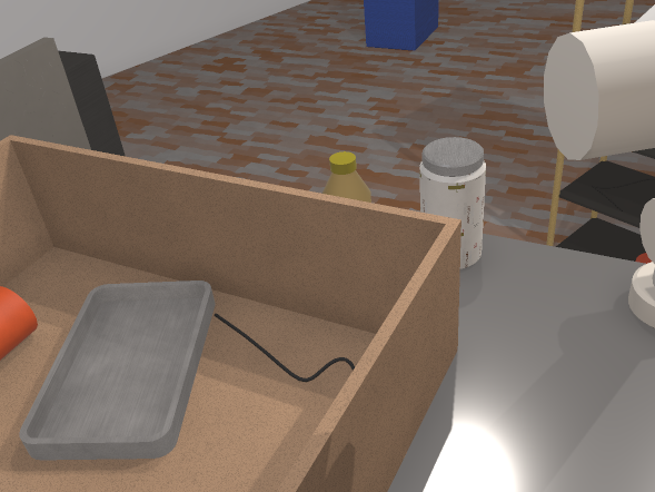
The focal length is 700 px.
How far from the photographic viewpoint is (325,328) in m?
0.802

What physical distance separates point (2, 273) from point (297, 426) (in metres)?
0.483

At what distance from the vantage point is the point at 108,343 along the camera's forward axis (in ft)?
2.666

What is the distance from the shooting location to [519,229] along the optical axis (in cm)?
235.9

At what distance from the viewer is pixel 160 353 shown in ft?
2.593

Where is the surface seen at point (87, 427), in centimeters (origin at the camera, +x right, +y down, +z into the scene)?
(-24.5, 18.6, 71.0)

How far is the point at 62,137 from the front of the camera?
1147 millimetres

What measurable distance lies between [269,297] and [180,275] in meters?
0.133

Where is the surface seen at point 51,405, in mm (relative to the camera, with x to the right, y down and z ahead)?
(-292, 169, 738)

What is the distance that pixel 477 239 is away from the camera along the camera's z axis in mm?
852

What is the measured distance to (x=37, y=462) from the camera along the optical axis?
68.3 cm

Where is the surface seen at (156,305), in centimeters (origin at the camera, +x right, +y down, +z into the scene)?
(-21.0, 7.3, 86.1)

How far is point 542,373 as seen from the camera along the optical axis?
0.720 metres

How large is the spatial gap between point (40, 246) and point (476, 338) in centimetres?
60.5

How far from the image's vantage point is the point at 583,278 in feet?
2.741

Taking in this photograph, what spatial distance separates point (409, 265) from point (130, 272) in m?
0.408
